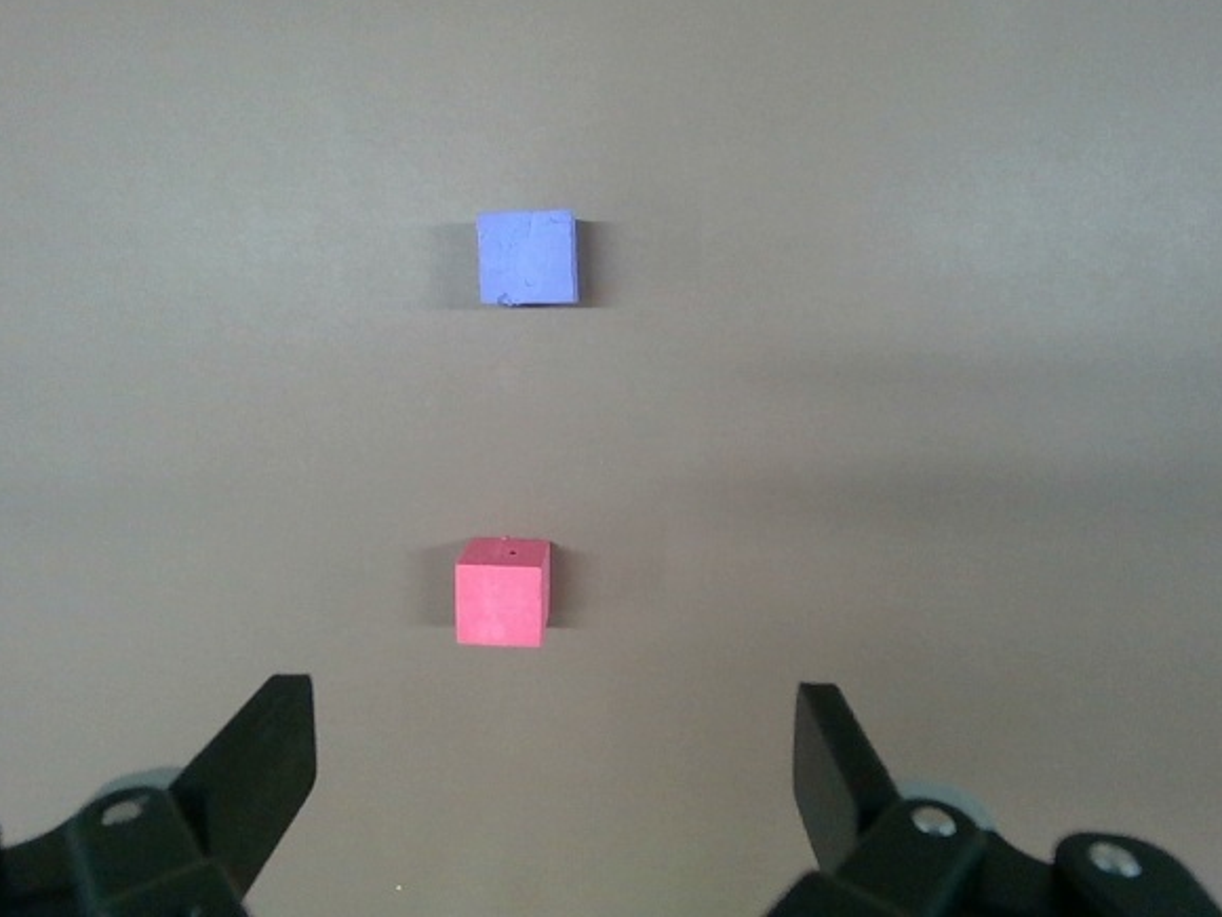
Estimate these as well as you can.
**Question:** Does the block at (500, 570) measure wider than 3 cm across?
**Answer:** yes

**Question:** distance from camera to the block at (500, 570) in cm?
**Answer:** 56.3 cm

